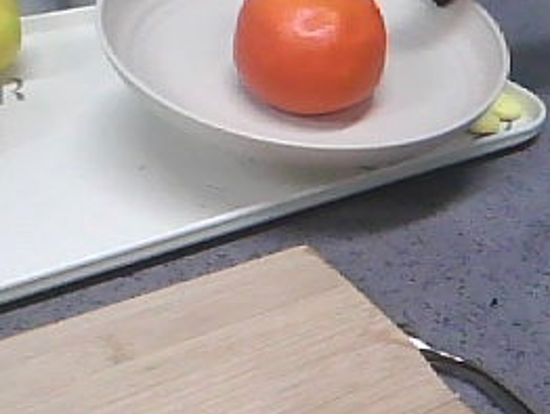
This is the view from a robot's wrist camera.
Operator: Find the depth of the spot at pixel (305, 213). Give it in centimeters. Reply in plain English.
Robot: The depth of the spot at pixel (305, 213) is 49.4 centimeters.
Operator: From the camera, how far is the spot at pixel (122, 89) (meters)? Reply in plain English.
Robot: The spot at pixel (122, 89) sits 0.600 meters from the camera.
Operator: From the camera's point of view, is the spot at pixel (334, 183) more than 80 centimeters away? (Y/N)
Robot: N
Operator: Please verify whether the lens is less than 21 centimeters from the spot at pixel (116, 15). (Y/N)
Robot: N
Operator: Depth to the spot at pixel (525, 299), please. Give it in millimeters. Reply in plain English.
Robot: Along the camera's viewing axis, the spot at pixel (525, 299) is 432 millimeters out.
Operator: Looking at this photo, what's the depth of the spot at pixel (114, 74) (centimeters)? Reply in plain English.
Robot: The z-distance from the camera to the spot at pixel (114, 74) is 61.7 centimeters.
